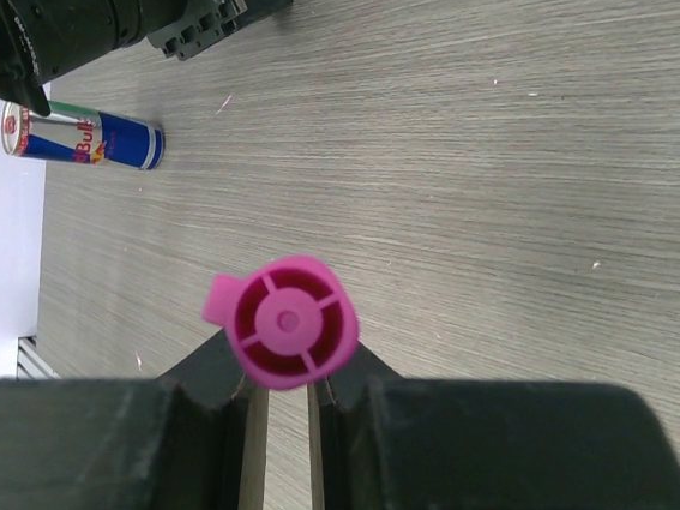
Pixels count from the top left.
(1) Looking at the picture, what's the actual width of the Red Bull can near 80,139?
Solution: 4.8 cm
